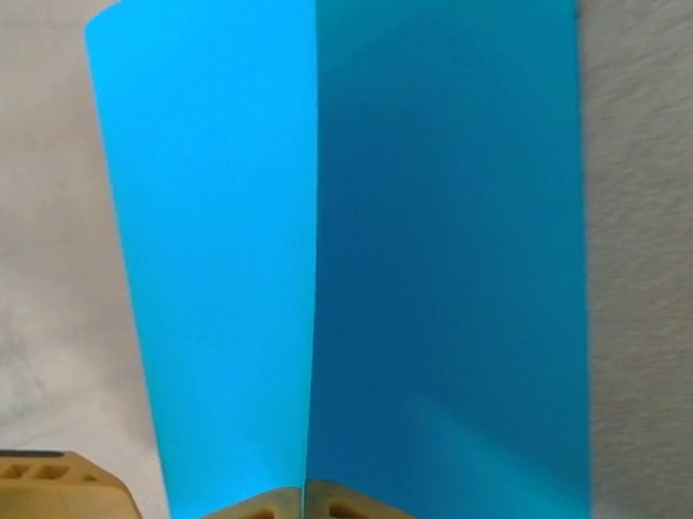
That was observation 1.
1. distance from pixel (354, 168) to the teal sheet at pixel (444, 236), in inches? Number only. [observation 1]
0.9
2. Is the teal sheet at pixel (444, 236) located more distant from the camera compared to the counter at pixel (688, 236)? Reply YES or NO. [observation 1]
YES.
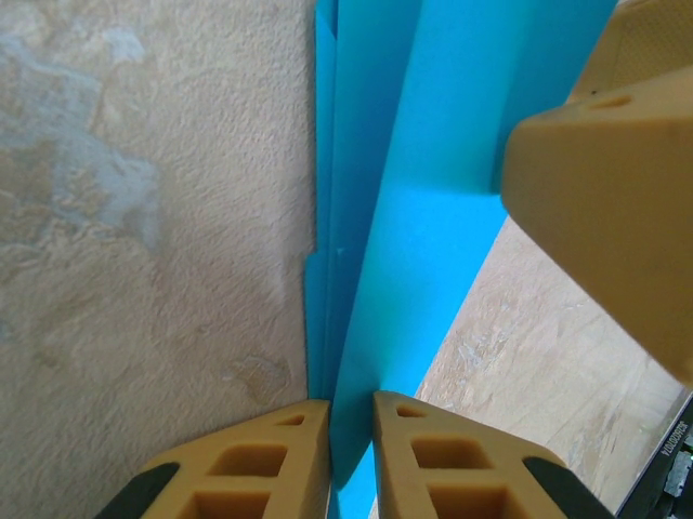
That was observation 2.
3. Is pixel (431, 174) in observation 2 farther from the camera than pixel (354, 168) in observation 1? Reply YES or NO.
NO.
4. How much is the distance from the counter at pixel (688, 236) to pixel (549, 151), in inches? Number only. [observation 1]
0.8
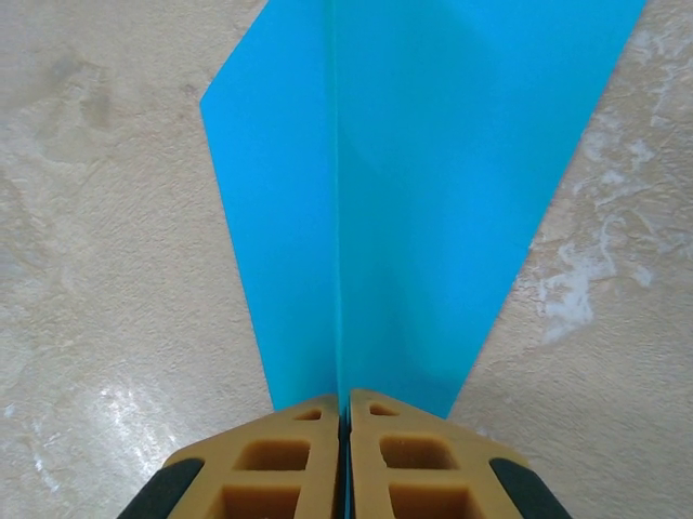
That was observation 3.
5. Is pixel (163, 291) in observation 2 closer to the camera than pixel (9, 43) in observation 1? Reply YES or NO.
YES.
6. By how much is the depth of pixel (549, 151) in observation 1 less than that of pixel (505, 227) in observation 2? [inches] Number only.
1.4
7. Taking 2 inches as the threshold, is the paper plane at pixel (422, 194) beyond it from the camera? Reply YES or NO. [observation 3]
YES.
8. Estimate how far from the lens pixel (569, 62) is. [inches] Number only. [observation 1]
3.2
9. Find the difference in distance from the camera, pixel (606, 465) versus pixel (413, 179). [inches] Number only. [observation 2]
7.0
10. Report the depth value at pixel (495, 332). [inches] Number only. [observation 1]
3.8
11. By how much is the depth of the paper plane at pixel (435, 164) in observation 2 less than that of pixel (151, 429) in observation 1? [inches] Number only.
5.8
